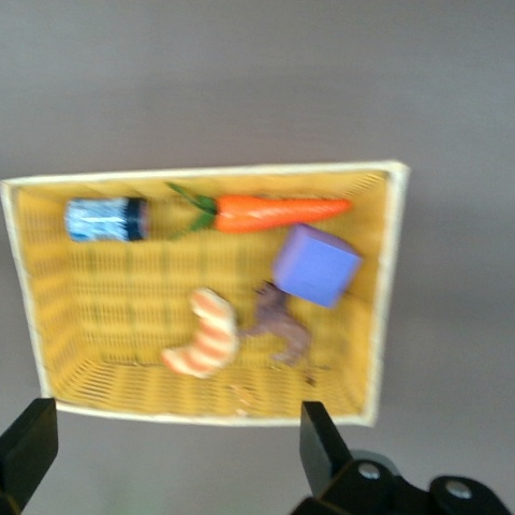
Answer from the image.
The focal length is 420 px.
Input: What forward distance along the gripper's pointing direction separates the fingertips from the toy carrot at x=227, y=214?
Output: approximately 10.7 in
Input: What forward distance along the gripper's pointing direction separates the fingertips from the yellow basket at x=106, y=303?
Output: approximately 13.7 in
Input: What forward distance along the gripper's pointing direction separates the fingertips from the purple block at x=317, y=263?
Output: approximately 10.0 in
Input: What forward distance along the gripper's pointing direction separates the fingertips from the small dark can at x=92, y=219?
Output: approximately 10.8 in
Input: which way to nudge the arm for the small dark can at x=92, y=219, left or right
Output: left
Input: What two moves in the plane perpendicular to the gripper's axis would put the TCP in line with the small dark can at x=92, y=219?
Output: 4.3 in left, 2.7 in up
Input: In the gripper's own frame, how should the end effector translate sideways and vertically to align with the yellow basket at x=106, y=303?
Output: 4.5 in left, 1.4 in down
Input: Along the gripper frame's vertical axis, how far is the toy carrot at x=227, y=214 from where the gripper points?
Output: 2.9 in up
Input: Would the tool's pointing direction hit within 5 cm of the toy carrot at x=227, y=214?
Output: no
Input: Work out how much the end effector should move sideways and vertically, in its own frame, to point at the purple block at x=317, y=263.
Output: 4.7 in right, 1.0 in up
